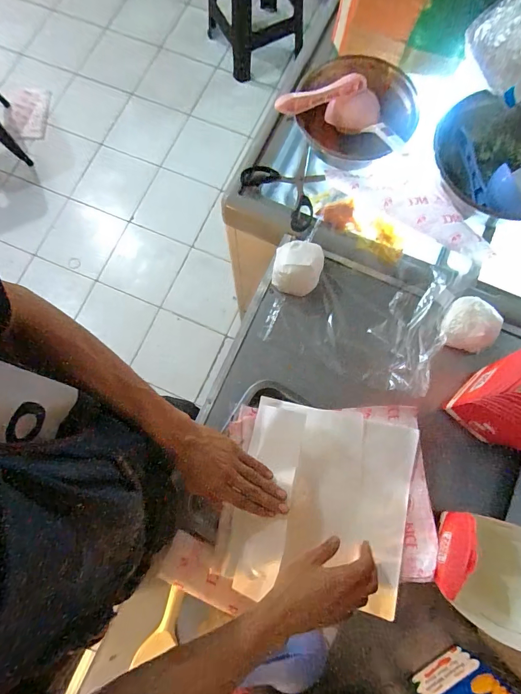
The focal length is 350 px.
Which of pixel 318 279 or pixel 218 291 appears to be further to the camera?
pixel 218 291

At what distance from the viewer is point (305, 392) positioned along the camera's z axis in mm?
562

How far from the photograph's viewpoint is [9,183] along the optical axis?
1.69 meters

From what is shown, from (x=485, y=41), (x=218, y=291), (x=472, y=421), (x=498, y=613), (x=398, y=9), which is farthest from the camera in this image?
(x=218, y=291)

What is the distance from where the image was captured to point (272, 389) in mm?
562

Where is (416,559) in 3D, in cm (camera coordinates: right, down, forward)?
(22.0, 30.3, 47.9)

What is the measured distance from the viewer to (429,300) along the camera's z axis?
60.3cm

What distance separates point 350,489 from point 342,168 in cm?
55.2

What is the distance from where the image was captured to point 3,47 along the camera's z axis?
197.7 centimetres

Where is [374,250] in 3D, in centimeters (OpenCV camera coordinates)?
(19.5, -16.1, 63.3)

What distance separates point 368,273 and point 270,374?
249 millimetres

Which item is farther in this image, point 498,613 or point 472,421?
point 472,421

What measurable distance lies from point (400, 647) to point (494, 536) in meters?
0.22

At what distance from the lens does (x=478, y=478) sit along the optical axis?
544 mm

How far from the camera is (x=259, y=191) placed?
2.218 ft

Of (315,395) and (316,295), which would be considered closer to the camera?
(315,395)

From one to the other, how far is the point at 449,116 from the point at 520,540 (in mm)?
702

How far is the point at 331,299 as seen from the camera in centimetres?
62.2

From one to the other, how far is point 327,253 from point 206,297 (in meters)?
0.88

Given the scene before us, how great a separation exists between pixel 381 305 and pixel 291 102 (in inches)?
14.07

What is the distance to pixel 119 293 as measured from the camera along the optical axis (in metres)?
1.48

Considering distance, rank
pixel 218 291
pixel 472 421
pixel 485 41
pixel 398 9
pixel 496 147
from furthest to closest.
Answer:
pixel 218 291 → pixel 398 9 → pixel 496 147 → pixel 485 41 → pixel 472 421

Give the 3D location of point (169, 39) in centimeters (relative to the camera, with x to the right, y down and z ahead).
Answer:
(-44.4, -146.9, 185.4)
